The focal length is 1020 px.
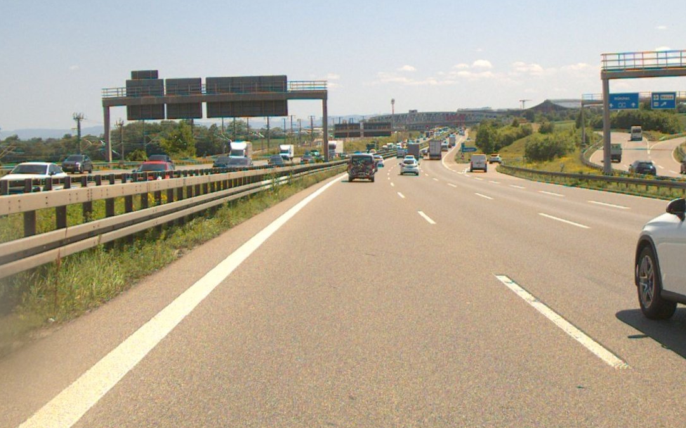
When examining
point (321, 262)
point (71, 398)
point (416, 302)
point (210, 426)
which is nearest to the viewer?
point (210, 426)

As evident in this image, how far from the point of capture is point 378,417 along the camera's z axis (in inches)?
251

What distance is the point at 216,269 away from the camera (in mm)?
14711

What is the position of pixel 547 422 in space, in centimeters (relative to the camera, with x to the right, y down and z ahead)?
(125, 121, 629)

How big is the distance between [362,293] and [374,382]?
186 inches

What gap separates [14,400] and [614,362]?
4494 millimetres

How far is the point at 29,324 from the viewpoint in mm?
9179

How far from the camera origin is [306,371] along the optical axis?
25.8 ft

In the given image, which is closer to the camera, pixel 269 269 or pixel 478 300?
pixel 478 300

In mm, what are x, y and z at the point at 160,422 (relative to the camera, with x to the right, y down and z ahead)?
(-1086, 1183, 6201)

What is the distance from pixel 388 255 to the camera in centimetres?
1737

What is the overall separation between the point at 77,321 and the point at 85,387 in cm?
303

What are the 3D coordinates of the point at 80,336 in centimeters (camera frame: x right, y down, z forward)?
(-233, 103, 922)

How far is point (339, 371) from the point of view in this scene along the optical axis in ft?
25.3

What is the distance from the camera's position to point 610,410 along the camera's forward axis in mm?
6542

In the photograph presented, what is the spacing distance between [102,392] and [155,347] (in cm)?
168

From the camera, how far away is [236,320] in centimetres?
1015

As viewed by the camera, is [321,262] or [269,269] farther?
[321,262]

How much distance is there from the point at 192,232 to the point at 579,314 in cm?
1169

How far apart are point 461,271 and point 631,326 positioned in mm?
4973

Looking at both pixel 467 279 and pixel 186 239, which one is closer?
pixel 467 279

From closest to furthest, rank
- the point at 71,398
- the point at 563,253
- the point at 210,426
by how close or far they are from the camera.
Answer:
the point at 210,426 → the point at 71,398 → the point at 563,253

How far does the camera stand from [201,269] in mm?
14716
